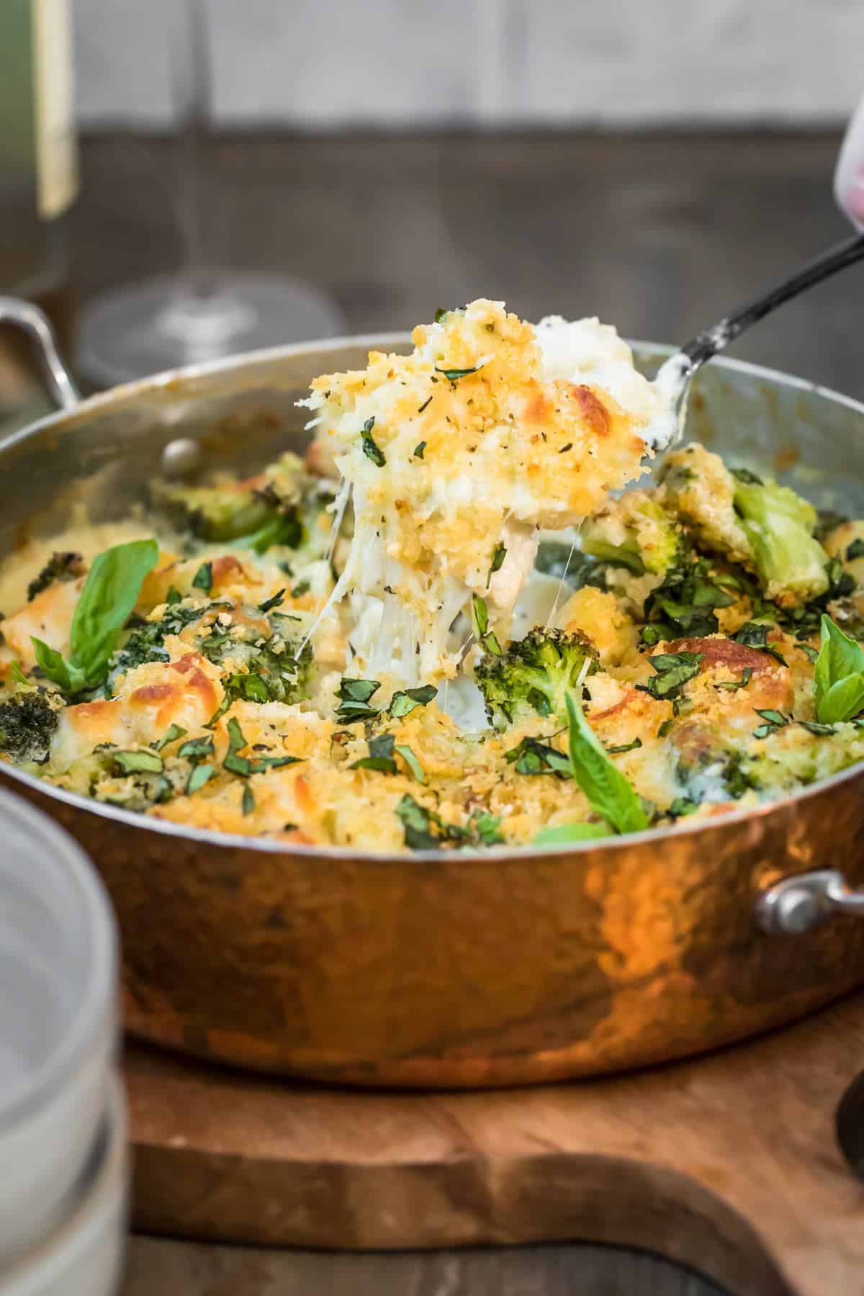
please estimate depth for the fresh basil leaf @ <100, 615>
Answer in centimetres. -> The camera sees the fresh basil leaf @ <100, 615> at a depth of 76.2 cm.
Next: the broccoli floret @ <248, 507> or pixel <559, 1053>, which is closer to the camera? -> The broccoli floret @ <248, 507> and pixel <559, 1053> differ in depth, and the closer of them is pixel <559, 1053>.
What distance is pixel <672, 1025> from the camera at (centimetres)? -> In this image, the depth of pixel <672, 1025> is roughly 64.0 cm.
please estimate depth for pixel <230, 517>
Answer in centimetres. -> The camera sees pixel <230, 517> at a depth of 84.0 cm.
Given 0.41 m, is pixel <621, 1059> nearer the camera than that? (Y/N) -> N.
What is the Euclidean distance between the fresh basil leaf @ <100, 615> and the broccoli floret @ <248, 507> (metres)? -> The direct distance between the fresh basil leaf @ <100, 615> and the broccoli floret @ <248, 507> works out to 0.095 m.
